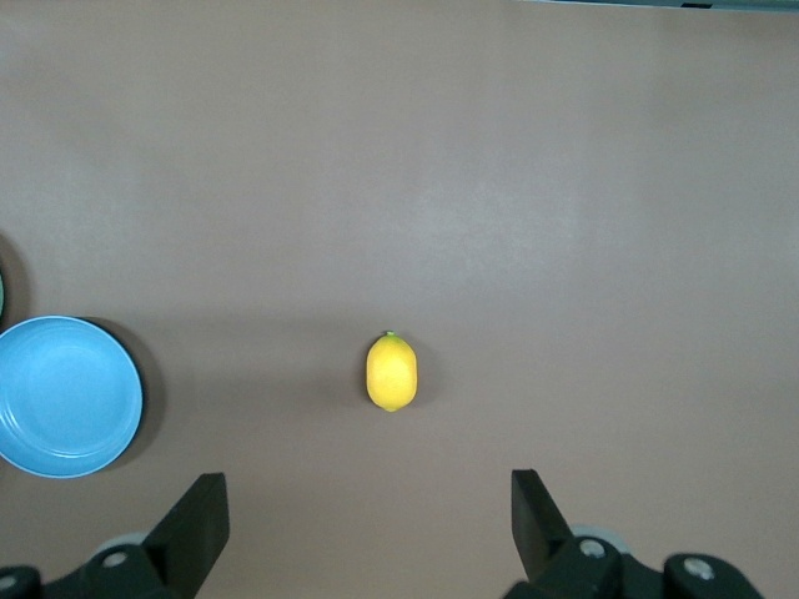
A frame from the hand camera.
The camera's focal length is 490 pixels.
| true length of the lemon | 9.4 cm |
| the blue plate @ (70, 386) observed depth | 59.6 cm |
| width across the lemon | 5.8 cm |
